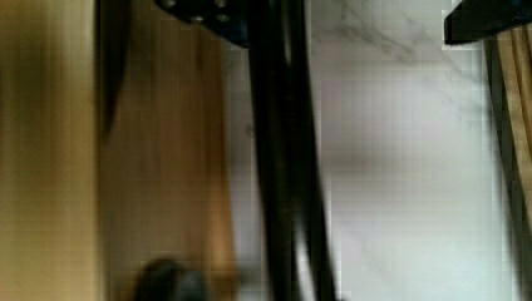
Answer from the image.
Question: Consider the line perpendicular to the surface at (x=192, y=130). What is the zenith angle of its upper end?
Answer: approx. 90°

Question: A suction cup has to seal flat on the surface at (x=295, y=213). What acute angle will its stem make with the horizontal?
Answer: approx. 80°

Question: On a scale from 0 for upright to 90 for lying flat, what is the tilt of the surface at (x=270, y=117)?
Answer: approx. 76°

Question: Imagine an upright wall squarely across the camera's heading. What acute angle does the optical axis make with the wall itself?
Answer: approx. 15°

